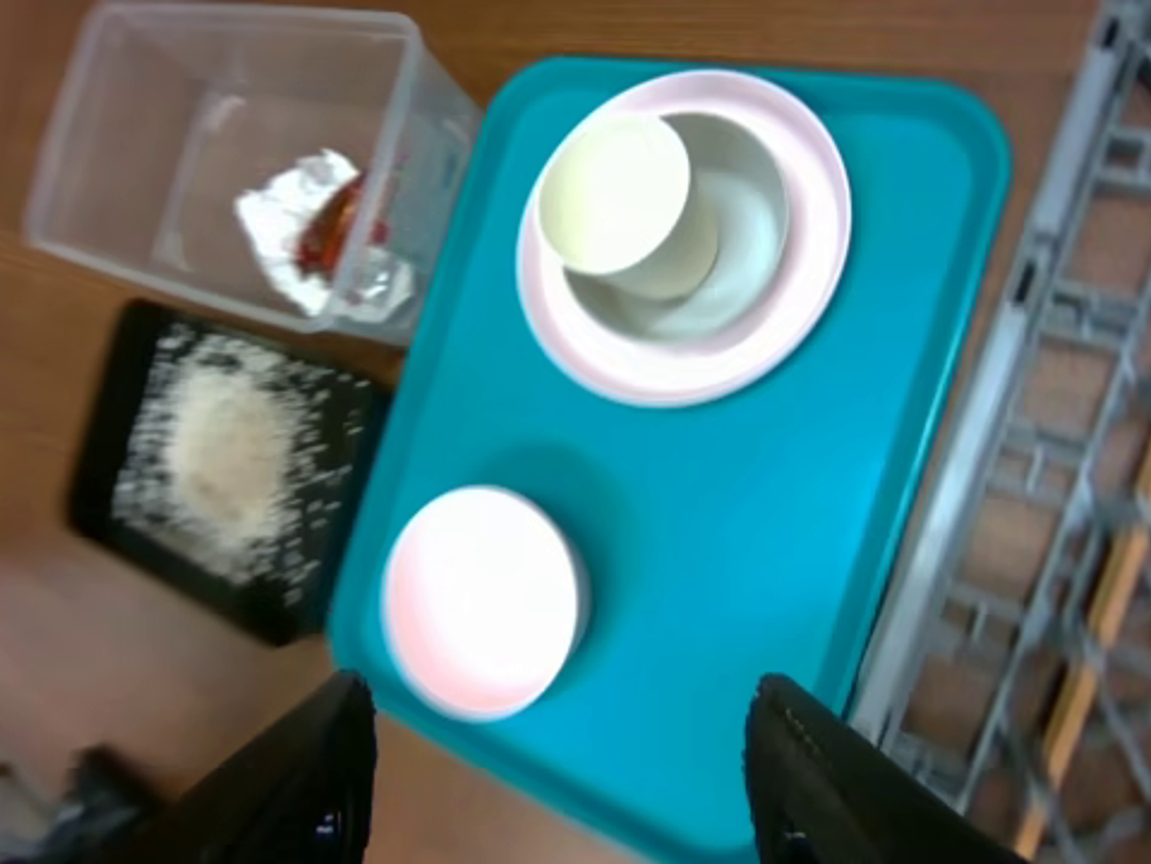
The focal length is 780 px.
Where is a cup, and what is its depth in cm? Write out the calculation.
Location: (615, 195)
Opposite edges: (628, 116), (628, 291)
Size in pixels = 291 - 116 = 175 px
Real size ≈ 8.0 cm
Distance from the camera = focal length * real size / size in pixels = 780 * 8.0 / 175 = 35.7 cm
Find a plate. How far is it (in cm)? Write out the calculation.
Location: (485, 598)
Opposite edges: (481, 488), (481, 718)
Size in pixels = 718 - 488 = 230 px
Real size ≈ 12.0 cm
Distance from the camera = focal length * real size / size in pixels = 780 * 12.0 / 230 = 40.7 cm
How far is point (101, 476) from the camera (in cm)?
62.2
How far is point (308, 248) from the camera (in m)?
0.507
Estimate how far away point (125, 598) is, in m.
0.616
